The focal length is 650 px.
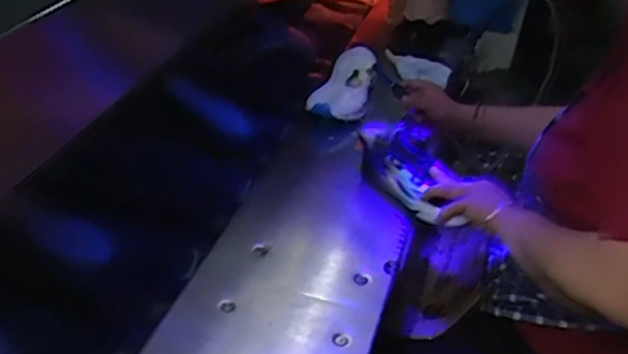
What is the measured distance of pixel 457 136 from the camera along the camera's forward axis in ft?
4.206

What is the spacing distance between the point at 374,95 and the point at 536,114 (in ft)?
0.978

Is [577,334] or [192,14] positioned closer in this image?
[577,334]

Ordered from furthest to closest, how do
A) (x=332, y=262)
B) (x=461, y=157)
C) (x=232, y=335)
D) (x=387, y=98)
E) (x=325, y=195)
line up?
1. (x=461, y=157)
2. (x=387, y=98)
3. (x=325, y=195)
4. (x=332, y=262)
5. (x=232, y=335)

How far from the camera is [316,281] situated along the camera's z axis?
33.28 inches

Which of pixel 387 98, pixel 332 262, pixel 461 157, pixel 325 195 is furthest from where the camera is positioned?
pixel 461 157

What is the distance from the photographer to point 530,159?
87.5cm

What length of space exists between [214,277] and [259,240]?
0.080 m

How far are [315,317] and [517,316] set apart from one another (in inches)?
11.19

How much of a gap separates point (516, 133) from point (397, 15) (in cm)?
46.0

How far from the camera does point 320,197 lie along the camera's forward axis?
1.001 metres

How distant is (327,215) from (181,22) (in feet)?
1.665

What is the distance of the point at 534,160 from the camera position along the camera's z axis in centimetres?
86.1

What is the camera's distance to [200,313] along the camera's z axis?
0.792m

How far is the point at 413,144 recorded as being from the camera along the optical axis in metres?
0.936

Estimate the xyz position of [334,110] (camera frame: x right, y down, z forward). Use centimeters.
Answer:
(3.5, -11.7, 113.8)

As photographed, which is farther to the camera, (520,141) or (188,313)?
(520,141)

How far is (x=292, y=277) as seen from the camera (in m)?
0.845

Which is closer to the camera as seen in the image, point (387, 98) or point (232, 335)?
point (232, 335)

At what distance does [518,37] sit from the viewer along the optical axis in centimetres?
157.3

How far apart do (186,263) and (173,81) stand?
435 mm

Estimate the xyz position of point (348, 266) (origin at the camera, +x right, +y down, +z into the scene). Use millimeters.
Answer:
(47, 122, 878)

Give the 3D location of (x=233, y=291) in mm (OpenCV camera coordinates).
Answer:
(-102, 144, 816)
